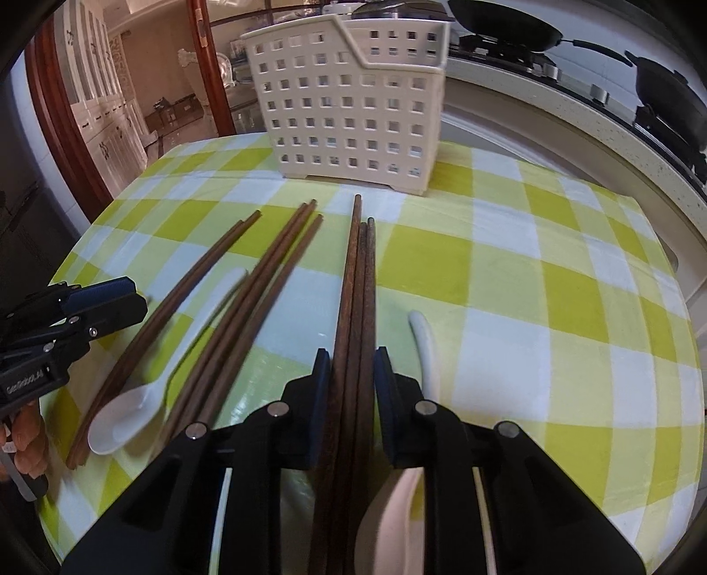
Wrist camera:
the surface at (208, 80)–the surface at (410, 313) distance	53 in
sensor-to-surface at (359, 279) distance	6 in
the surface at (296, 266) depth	7 in
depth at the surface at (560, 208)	8 in
